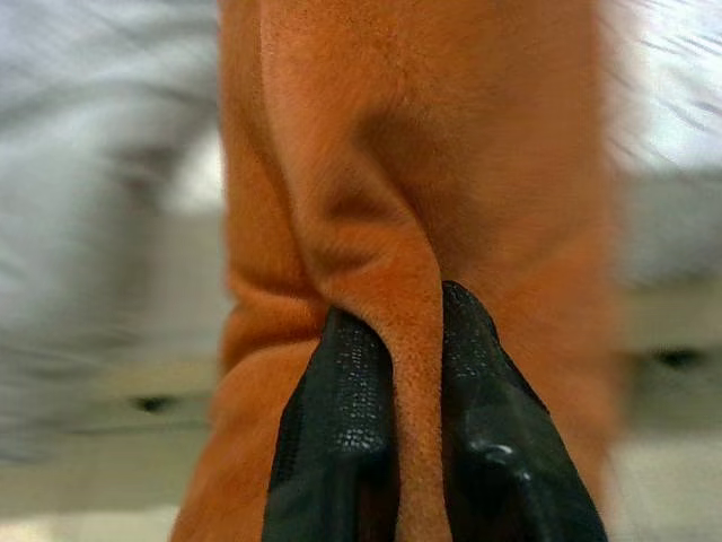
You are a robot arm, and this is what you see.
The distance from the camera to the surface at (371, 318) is 7.0 centimeters.
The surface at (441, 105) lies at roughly 7.9 centimeters from the camera.
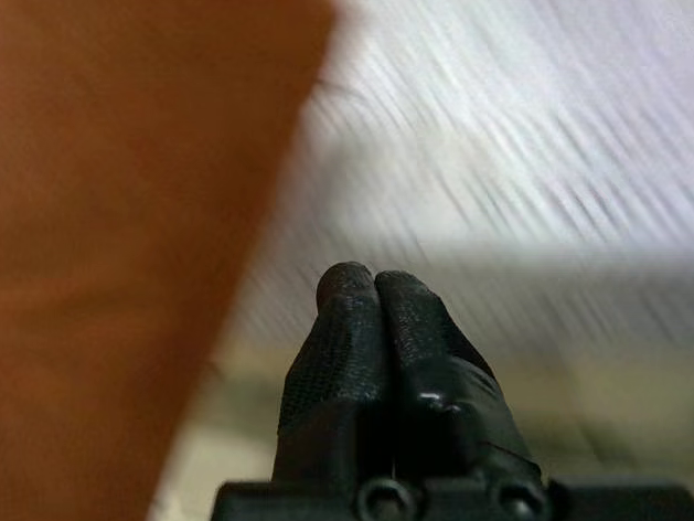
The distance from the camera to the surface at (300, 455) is 6.0 centimeters.
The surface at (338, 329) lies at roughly 6.7 centimeters from the camera.
